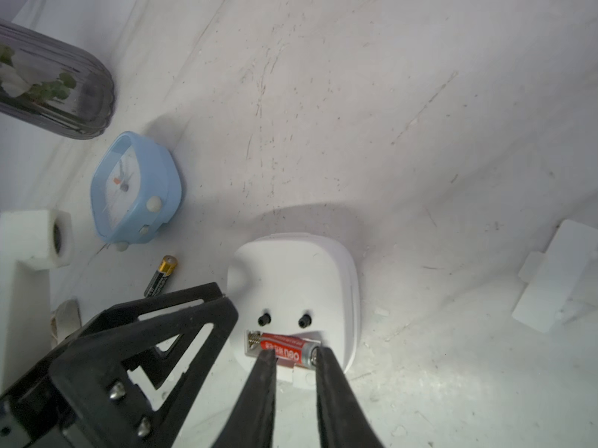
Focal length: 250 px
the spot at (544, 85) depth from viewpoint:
0.142 m
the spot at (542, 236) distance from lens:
0.142 m
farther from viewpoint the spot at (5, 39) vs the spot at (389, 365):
the spot at (5, 39)
